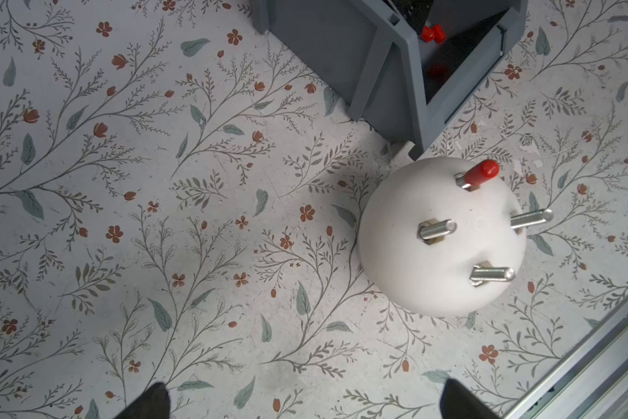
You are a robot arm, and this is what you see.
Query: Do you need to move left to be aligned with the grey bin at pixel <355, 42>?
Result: no
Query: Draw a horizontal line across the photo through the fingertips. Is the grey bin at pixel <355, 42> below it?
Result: no
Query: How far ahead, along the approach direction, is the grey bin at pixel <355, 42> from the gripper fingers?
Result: 8.1 in
